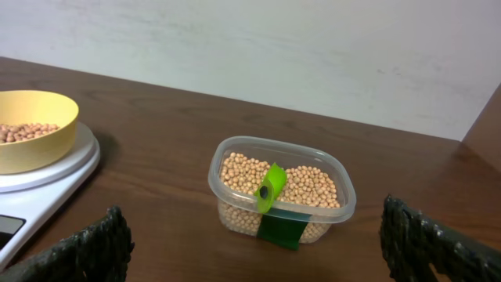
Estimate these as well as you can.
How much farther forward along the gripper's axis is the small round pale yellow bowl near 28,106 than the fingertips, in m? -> 0.222 meters or so.
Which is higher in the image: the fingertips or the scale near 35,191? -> The scale near 35,191 is higher in the image.
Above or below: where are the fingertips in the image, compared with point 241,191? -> In the image, the fingertips are below point 241,191.
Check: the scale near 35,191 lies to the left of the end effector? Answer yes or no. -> Yes.
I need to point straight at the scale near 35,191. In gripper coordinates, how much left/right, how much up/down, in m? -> Shift 0.222 meters to the left and 0.087 meters down.
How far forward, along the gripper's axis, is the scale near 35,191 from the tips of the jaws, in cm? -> Approx. 14.2 centimeters.
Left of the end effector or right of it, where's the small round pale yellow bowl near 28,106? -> Pretty sure it's left.
